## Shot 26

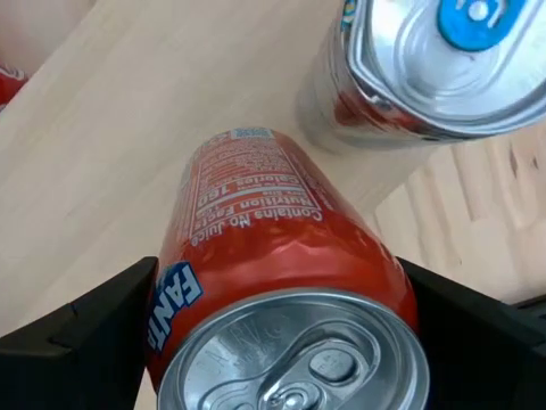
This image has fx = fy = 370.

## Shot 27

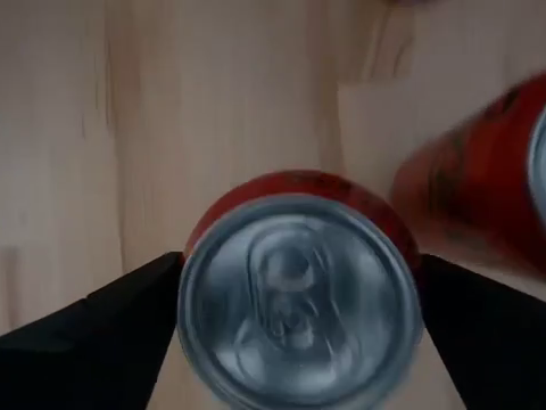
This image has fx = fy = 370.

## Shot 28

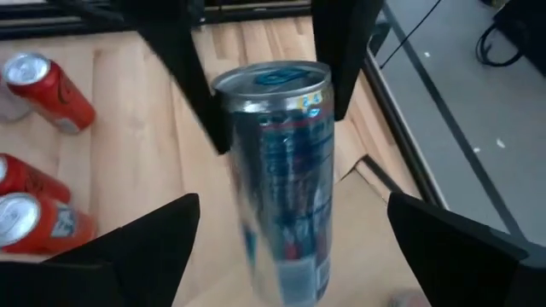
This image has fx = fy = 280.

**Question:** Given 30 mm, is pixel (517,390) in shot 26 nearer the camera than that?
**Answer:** no

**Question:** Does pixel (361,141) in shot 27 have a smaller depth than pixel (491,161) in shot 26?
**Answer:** yes

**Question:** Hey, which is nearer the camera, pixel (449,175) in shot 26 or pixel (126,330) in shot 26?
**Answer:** pixel (126,330) in shot 26

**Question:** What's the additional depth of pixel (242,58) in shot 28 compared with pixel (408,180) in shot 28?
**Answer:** 75 mm

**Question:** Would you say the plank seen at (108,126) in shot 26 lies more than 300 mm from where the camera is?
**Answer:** no

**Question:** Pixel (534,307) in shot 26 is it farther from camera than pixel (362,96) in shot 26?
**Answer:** yes

